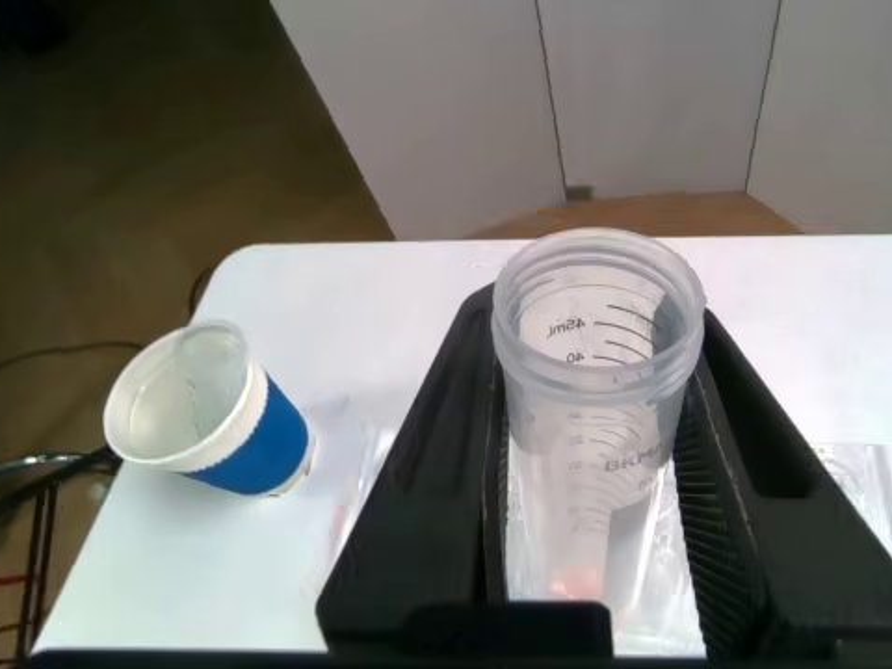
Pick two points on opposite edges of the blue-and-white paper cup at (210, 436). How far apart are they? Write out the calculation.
Physical size ~ 9.9 cm
Endpoints: (145, 348), (253, 495)
Size in the image = sqrt((253 - 145)**2 + (495 - 348)**2) = 182 px
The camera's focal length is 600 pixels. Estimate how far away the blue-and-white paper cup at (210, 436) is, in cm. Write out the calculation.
Depth = focal length * physical size / size in the image = 600 * 9.9 / 182 = 32.6 cm
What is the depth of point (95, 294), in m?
1.608
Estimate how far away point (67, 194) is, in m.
1.865
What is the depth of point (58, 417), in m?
1.405
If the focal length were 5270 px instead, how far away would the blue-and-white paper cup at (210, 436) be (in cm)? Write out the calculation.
Depth = focal length * physical size / size in the image = 5270 * 9.9 / 182 = 286.7 cm
